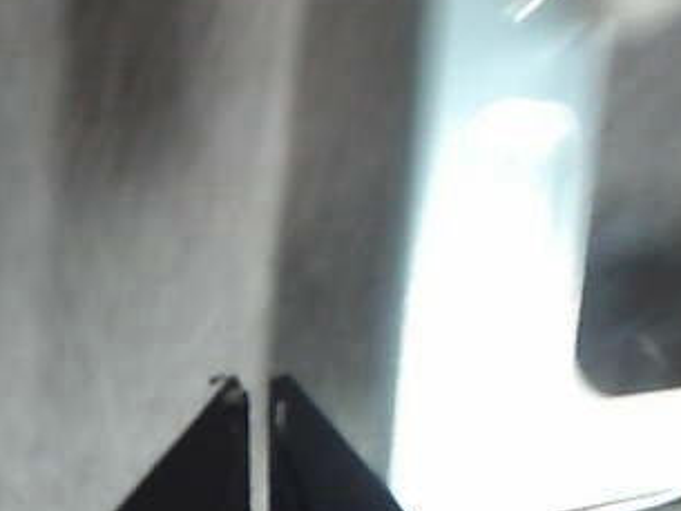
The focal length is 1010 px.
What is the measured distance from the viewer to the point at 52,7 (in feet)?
0.50

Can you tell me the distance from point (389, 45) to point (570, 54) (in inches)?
1.90

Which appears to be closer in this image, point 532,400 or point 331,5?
point 532,400

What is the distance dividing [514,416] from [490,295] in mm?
21

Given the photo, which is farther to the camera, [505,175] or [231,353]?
[231,353]

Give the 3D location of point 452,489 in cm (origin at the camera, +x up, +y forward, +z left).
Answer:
(-3.4, 15.3, -1.6)

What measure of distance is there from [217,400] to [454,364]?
0.04 metres

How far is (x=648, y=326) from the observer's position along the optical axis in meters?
0.24

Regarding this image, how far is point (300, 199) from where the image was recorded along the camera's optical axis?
0.18m

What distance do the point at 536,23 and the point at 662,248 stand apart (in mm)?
110

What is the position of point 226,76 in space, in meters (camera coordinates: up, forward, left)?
(0.030, 0.170, 0.019)

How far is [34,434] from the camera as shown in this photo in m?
0.16

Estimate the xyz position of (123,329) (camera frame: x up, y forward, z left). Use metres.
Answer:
(-0.012, 0.169, 0.036)

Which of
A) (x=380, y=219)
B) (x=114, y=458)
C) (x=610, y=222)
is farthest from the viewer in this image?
(x=610, y=222)

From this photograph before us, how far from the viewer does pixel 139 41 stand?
16.0cm

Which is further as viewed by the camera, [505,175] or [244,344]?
[244,344]

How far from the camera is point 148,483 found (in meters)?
0.10

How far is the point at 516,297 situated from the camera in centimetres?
15.2

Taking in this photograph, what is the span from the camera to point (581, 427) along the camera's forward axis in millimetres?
172

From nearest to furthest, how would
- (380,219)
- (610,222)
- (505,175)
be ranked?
1. (505,175)
2. (380,219)
3. (610,222)

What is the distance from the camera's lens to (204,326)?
6.99 inches

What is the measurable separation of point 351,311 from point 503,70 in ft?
0.22

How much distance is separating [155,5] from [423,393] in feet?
0.24
